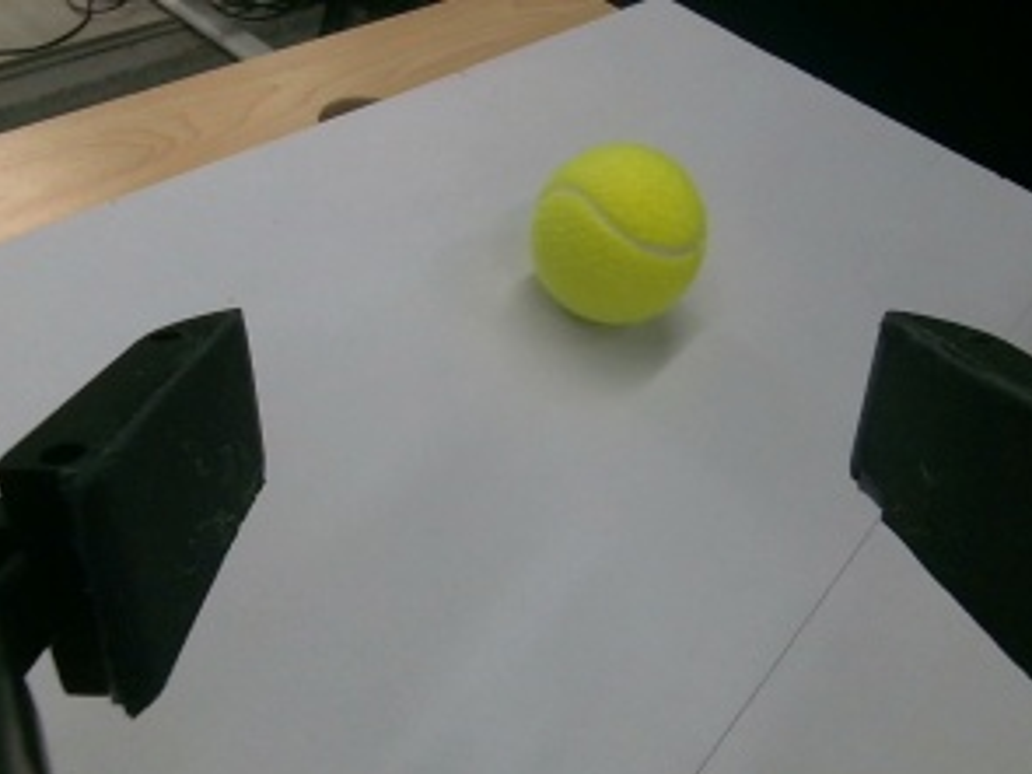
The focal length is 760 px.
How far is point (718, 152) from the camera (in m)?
0.407
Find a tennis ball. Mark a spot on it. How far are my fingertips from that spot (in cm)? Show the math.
Where the fingertips would meet: pixel (543, 387), depth ≈ 10.8 cm
Tennis ball: pixel (620, 215), depth ≈ 25.8 cm
Ahead = object depth - fingertip depth = 25.8 - 10.8 = 15.0 cm
Right of the fingertips ≈ 3.3 cm
Down from the fingertips ≈ -6.5 cm
Straight-line distance = √(ahead² + right² + down²) = √(15.0² + 3.3² + (-6.5)²) = 16.7 cm
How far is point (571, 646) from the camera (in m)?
0.220
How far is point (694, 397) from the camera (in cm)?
28.9
